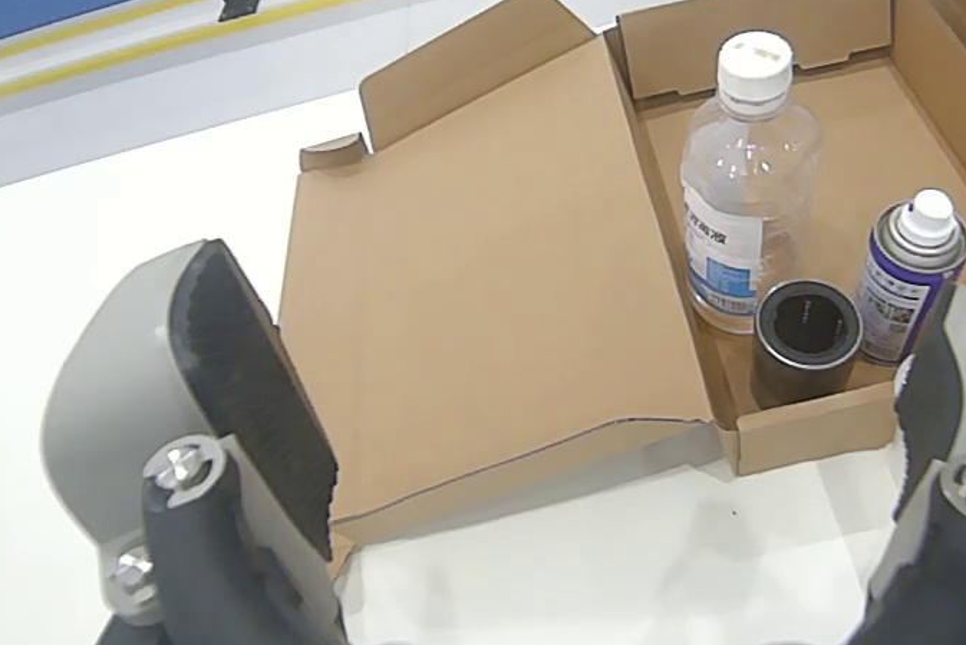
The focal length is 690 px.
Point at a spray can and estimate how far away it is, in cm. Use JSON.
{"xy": [913, 269], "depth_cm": 31.2}
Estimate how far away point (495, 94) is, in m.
0.515
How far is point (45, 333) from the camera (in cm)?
50.6
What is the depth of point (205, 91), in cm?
212.6
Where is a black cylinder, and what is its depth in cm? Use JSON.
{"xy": [808, 341], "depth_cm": 34.4}
